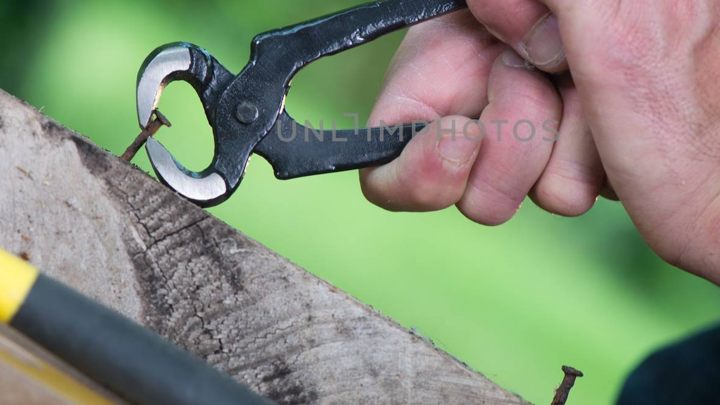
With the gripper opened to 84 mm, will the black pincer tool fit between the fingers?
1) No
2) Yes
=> 2
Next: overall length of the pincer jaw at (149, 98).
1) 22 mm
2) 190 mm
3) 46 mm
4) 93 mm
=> 3
